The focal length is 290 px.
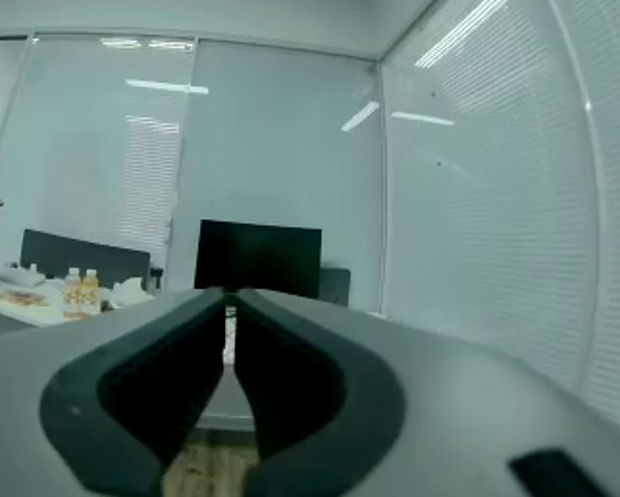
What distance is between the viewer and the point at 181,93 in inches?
56.67

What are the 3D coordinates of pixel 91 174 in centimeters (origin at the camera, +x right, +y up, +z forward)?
(-125.0, 36.3, 132.6)

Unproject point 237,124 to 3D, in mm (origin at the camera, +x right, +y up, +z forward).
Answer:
(-407, 723, 1564)

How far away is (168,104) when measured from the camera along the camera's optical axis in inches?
55.96

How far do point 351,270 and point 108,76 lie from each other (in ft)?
6.425

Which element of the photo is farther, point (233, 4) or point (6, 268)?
point (233, 4)

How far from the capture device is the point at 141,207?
1.435 m

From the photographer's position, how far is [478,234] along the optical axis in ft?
3.952

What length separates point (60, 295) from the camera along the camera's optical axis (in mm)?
1117

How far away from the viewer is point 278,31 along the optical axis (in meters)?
1.591

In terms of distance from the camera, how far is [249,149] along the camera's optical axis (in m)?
1.597

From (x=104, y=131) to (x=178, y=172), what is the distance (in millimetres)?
540

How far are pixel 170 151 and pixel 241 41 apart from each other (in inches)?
34.83

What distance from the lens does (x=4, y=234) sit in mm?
1179

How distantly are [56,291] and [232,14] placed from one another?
205.1 centimetres

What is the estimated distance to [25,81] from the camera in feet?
3.573

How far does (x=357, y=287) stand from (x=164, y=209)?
3.996ft

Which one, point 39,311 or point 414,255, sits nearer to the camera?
point 39,311

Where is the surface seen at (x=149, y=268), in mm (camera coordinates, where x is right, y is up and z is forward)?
(-850, -152, 1451)

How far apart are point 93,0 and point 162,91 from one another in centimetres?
102.8

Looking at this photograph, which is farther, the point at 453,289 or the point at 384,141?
the point at 384,141
